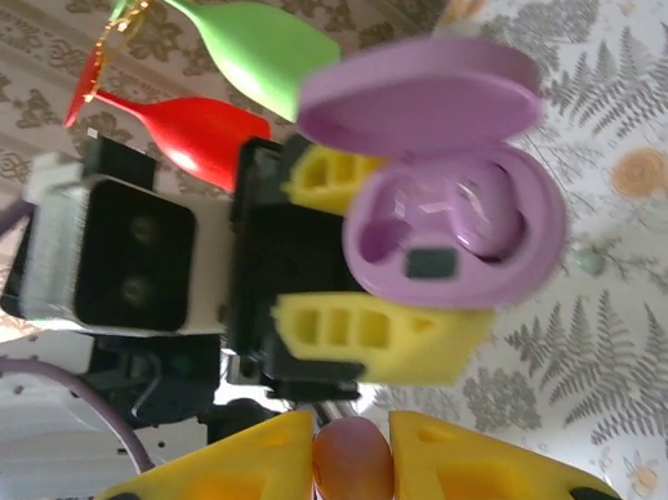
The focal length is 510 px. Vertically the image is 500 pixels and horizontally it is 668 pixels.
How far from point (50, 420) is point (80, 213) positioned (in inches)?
9.12

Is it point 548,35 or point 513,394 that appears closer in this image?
point 513,394

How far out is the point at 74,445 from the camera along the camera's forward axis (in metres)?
0.393

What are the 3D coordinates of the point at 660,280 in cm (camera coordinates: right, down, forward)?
(22.1, 2.0, 33.1)

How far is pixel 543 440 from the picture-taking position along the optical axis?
1.184 feet

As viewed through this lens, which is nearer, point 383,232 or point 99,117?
point 383,232

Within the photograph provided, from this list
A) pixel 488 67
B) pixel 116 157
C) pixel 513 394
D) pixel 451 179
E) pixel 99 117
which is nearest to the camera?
pixel 488 67

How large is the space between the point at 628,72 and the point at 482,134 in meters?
0.367

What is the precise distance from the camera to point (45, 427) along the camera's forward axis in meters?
0.315

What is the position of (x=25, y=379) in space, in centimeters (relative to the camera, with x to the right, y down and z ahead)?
(-17.9, 7.5, 29.5)

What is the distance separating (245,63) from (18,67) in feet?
1.022

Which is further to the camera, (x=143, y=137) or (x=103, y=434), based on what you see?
(x=143, y=137)

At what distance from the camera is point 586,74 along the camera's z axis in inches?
17.02

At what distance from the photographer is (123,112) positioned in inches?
24.02

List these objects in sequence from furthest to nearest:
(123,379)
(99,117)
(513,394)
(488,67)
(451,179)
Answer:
(99,117)
(513,394)
(123,379)
(451,179)
(488,67)

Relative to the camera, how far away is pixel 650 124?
37.0cm

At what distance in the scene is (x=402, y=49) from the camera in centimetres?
9.5

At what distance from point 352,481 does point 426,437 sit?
14mm

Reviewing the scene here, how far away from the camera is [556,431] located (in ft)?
1.165

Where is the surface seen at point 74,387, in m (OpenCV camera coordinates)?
(-0.144, 0.076, 0.281)

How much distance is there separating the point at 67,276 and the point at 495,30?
1.789 ft

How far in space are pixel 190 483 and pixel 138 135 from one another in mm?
627

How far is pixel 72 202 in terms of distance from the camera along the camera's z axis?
0.137 meters
